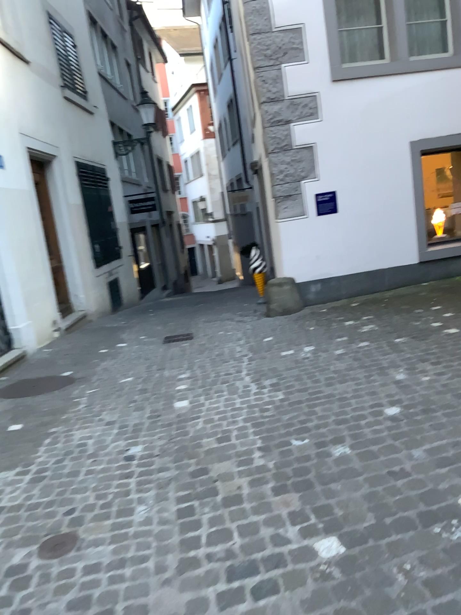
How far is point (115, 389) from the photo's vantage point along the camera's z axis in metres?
4.37

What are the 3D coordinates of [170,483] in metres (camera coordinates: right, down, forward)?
(-0.30, 0.91, 2.56)

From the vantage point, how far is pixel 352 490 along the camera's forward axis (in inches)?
86.3

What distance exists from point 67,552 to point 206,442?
1049 mm

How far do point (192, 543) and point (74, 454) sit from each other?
1.31m

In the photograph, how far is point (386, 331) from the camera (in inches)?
182

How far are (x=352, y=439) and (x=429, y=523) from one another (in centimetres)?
79

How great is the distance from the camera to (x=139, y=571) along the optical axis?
1.92m

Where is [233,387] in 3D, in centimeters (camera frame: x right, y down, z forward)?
(3, 66, 393)

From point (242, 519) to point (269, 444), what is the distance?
687 mm

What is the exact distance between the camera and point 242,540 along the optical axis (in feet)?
6.55

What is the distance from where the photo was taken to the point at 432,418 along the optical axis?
2.68m

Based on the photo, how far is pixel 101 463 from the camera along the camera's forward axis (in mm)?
2900

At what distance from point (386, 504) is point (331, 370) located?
1.84 meters

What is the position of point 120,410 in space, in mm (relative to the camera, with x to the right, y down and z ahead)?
(-811, 815, 3789)

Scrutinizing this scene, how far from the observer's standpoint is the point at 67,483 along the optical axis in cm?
272

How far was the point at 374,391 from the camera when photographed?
3246 millimetres
